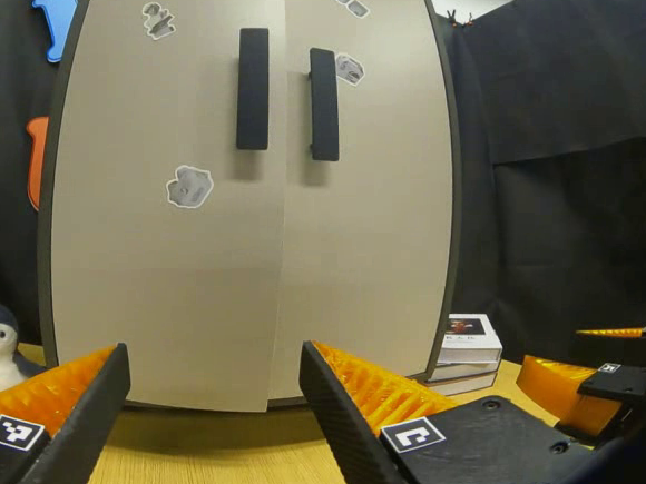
Operator: How far back from the lens is point (429, 221)? Report lengths in m.
Robot: 0.411
Operator: So how far away from us is the pale shoe cabinet located at (250, 231) in this picture? Report lengths in m.
Robot: 0.281
Operator: Would you say point (402, 71) or point (512, 250) is farther from the camera?
Robot: point (512, 250)
Operator: Measured from the camera, is point (292, 27) farther than point (532, 164)? True or false?
Robot: false
Operator: Which sits further from the lens, point (439, 195) or point (154, 62)?
Robot: point (439, 195)
Operator: Could you work out the distance between the pale shoe cabinet located at (250, 231) and point (439, 195)? Report lengths in m.
Robot: 0.248
